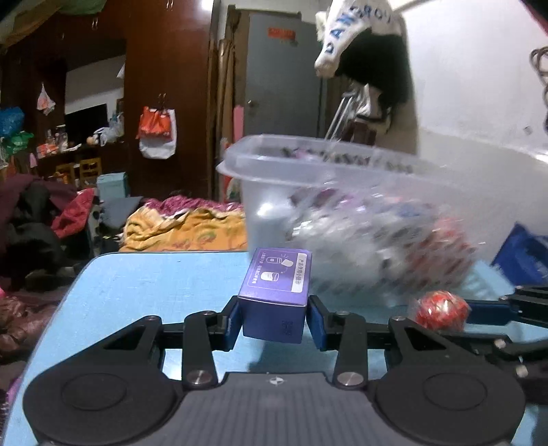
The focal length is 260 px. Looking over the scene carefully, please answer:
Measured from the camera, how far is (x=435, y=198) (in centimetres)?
15.3

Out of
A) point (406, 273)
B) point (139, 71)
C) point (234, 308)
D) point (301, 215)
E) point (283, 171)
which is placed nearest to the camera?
point (234, 308)

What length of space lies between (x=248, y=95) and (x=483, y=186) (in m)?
2.13

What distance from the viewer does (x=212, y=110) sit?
2014mm

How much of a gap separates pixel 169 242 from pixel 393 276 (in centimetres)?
78.9

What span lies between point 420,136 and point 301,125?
160.1cm

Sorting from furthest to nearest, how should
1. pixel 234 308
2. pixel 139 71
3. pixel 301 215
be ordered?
pixel 139 71 > pixel 301 215 > pixel 234 308

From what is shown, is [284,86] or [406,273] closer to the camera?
[406,273]

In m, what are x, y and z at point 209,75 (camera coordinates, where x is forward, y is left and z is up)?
(1.769, 0.537, 1.413)

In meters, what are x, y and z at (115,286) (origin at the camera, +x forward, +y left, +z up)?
(0.223, 0.162, -0.044)

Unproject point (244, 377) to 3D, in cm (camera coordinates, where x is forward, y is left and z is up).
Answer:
(6.1, 0.8, -3.6)

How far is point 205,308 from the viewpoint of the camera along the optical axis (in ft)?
0.70

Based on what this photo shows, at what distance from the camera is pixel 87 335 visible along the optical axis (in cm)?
16.4

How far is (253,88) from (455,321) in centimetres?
249.5

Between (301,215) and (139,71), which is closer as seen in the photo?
(301,215)

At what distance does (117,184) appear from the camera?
1.89m

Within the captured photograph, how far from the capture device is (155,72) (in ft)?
5.34

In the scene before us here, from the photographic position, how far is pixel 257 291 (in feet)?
0.45

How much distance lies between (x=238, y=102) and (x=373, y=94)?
1.59 meters

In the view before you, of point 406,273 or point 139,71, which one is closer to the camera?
point 406,273

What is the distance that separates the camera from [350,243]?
189mm

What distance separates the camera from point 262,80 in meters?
2.06

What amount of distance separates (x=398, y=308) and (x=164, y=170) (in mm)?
2230
